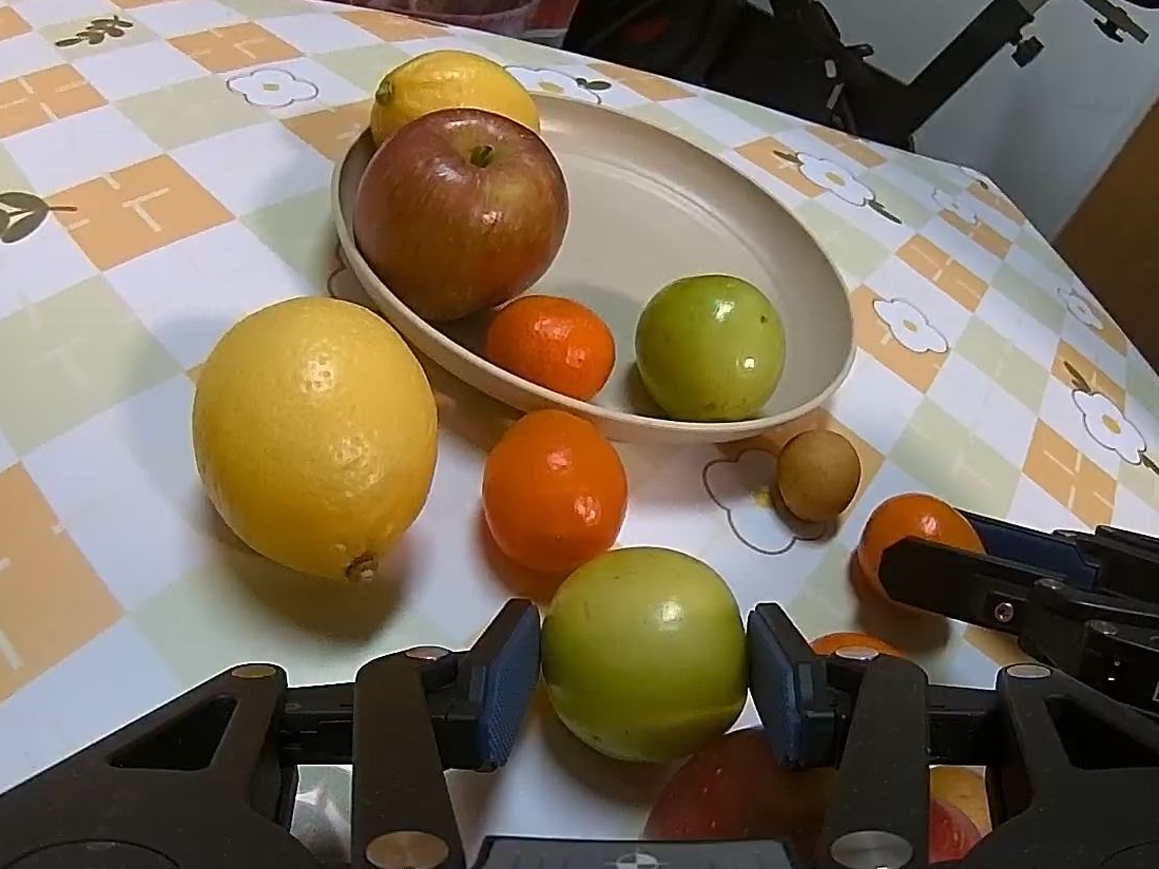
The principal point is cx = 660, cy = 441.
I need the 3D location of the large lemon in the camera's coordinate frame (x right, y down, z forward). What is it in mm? [-63, 0, 146]
